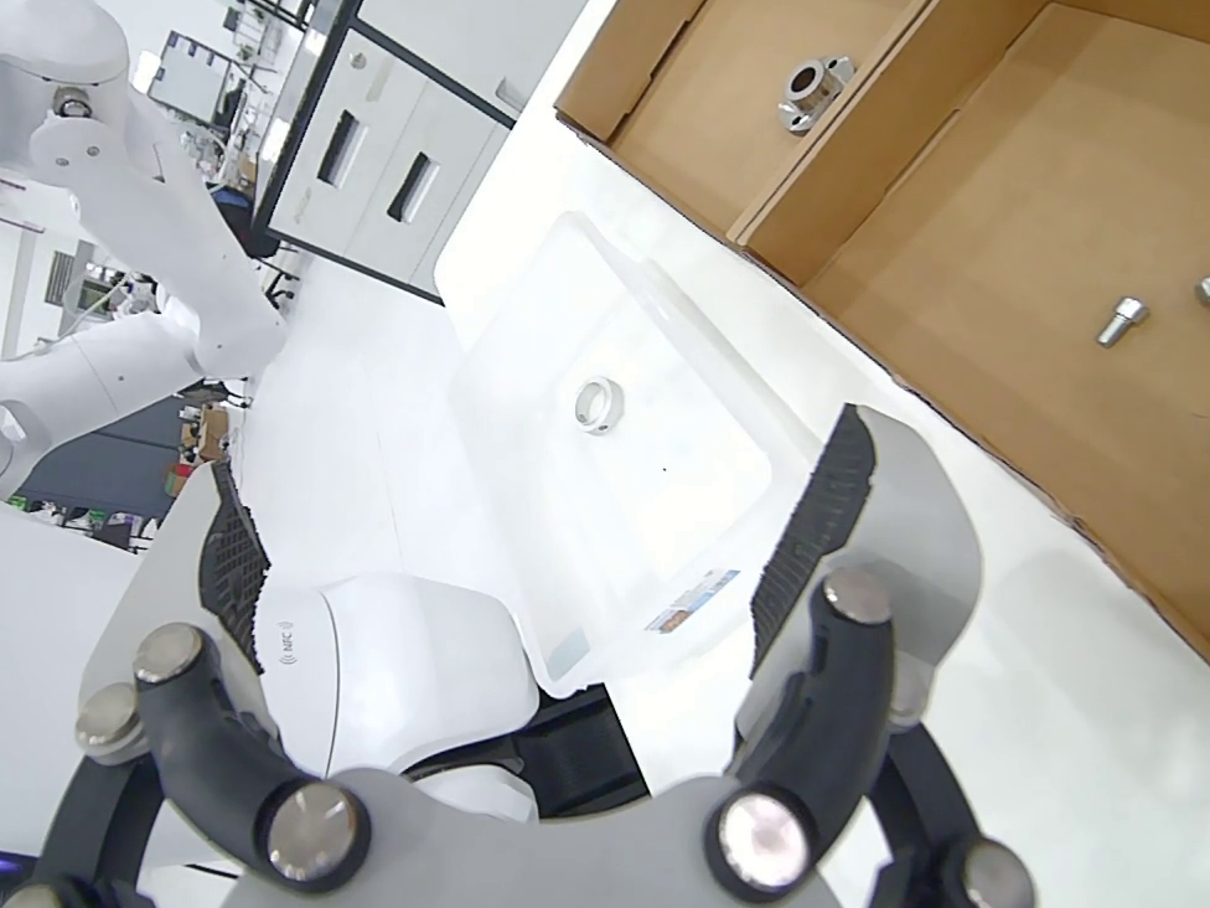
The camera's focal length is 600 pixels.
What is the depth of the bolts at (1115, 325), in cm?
23.6
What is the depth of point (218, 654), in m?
0.082
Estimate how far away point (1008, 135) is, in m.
0.301
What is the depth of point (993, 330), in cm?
28.7
